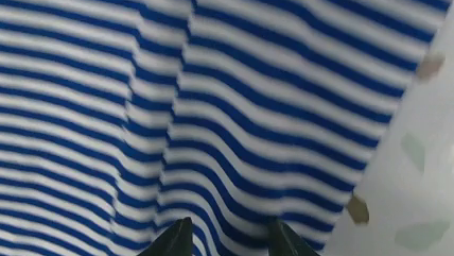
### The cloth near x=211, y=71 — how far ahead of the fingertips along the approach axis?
~5 cm

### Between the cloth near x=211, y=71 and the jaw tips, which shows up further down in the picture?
the jaw tips

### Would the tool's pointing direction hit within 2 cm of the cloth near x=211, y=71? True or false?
false

